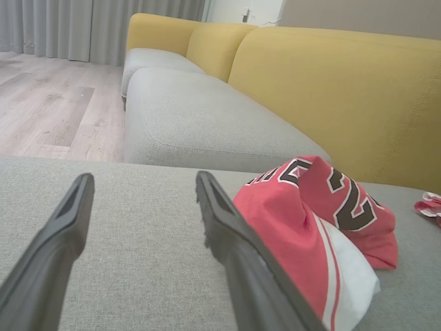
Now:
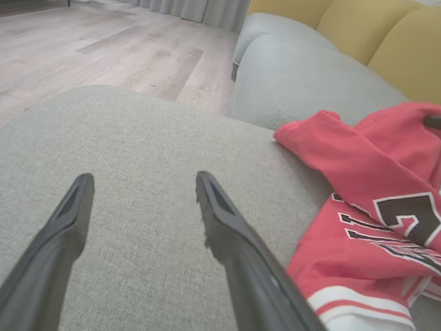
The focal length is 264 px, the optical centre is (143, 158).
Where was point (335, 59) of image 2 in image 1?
[200, 81]
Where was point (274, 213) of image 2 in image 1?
[135, 262]
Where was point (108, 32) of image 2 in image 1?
out of view
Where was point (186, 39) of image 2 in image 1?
[75, 79]
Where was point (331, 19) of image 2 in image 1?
[195, 46]
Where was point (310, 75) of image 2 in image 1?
[179, 101]
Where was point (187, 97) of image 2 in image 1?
[83, 137]
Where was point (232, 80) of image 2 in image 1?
[124, 112]
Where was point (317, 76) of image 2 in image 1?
[184, 101]
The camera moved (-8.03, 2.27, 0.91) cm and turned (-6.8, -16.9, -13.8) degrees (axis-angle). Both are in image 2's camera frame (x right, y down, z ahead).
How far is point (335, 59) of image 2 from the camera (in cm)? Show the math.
Match in image 1: (200, 81)
Lens distortion: too large to triangulate
Depth by eye ~ 108.8 cm
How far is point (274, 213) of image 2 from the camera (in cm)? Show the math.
Match in image 1: (135, 262)
Lens distortion: small
With the camera's turn undone = (135, 262) rotated by (6.8, 16.9, 13.8) degrees = (192, 234)
Parallax in x = 192 - 274 = -82 px
Pixels from centre = 192 - 143 = 49 px
Depth = (focal length * move right - pixels from centre * move ahead) / parallax = (264 * (-8.03) - 49 * 0.91) / (-82) = (-2119.92 - 44.59) / (-82) = -2164.51 / (-82) = 26.4 cm
